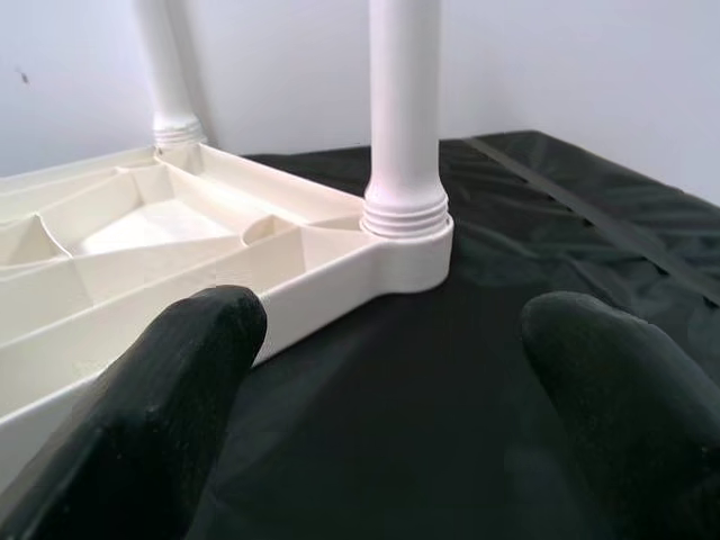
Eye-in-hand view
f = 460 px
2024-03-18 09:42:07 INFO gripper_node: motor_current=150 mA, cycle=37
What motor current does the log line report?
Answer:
The log line reports a motor current of 150 mA.
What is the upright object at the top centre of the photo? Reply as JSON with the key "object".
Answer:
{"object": "white table leg"}
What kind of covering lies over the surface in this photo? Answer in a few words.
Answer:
A dark, wrinkled sheet
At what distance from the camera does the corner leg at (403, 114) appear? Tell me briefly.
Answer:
Roughly 233 millimeters from the viewpoint.
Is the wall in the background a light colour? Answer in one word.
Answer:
Yes
